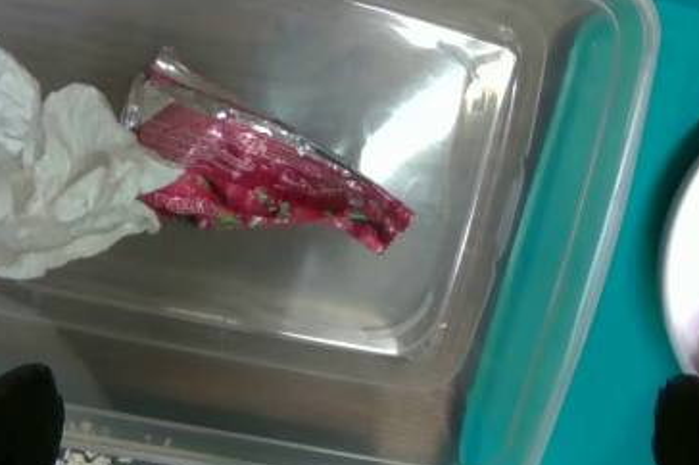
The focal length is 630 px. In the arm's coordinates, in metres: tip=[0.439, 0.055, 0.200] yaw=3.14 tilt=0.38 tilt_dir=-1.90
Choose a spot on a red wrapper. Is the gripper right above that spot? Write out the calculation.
Red wrapper: pixel (264, 179)
Going straight down, the gripper lands at: (307, 220)
Gap right in the image ~ -0.018 m
Gap up in the image ~ 0.018 m
Image right, in the arm's axes = (cos(yaw), sin(yaw)) = (cos(3.14), sin(3.14)) = (-1.000, 0.002)
Image up, in the arm's axes = (-sin(yaw), cos(yaw)) = (-0.002, -1.000)
Move = gap right * image right + gap up * image up = -0.018 * (-1.000, 0.002) + 0.018 * (-0.002, -1.000) = (0.018, -0.018) m
Goal = tip + move = (0.439, 0.055) + (0.018, -0.018) = (0.457, 0.037) m
Distance to move = sqrt(0.018**2 + (-0.018)**2) = 0.025 m
Lined up (within 0.02 m)? 0.025 >= 0.02, so no
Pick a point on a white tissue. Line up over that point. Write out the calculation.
White tissue: pixel (58, 170)
Going straight down, the gripper lands at: (307, 220)
Gap right in the image ~ -0.096 m
Gap up in the image ~ 0.023 m
Image right, in the arm's axes = (cos(yaw), sin(yaw)) = (cos(3.14), sin(3.14)) = (-1.000, 0.002)
Image up, in the arm's axes = (-sin(yaw), cos(yaw)) = (-0.002, -1.000)
Move = gap right * image right + gap up * image up = -0.096 * (-1.000, 0.002) + 0.023 * (-0.002, -1.000) = (0.096, -0.023) m
Goal = tip + move = (0.439, 0.055) + (0.096, -0.023) = (0.535, 0.032) m
Distance to move = sqrt(0.096**2 + (-0.023)**2) = 0.099 m
Lined up to begin with (within 0.02 m)? 0.099 >= 0.02, so no
